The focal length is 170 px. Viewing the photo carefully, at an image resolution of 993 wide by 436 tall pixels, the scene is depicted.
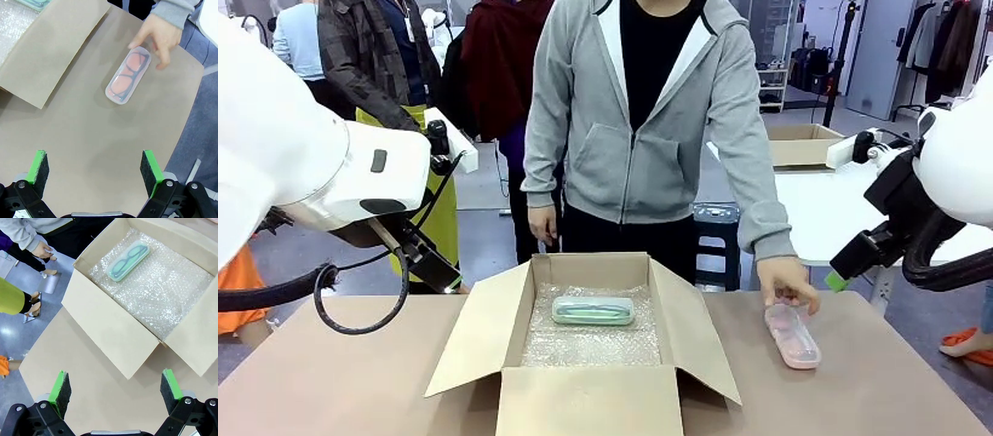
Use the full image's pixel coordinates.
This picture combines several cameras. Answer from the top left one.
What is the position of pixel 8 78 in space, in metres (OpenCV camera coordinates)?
(-0.199, -0.061, 0.286)

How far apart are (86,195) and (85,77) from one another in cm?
29.5

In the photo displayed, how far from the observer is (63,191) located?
0.37 m

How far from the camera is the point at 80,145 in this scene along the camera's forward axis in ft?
1.27

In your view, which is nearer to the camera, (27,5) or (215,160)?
(27,5)

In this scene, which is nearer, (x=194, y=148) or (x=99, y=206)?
(x=99, y=206)

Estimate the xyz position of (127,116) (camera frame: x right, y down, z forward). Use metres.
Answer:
(0.045, 0.018, 0.414)

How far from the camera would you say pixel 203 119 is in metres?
1.47

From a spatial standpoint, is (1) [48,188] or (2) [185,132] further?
(2) [185,132]

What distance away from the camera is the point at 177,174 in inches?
54.46

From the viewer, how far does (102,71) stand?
41.1cm

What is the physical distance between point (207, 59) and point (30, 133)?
1.84 m

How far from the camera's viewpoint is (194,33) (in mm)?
1554

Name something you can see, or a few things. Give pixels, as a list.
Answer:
- clear pink-tinted case [128,74]

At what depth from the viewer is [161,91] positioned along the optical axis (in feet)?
1.44

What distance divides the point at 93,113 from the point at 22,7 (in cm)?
37.6

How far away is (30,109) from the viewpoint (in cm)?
37.1

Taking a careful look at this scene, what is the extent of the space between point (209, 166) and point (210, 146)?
212mm
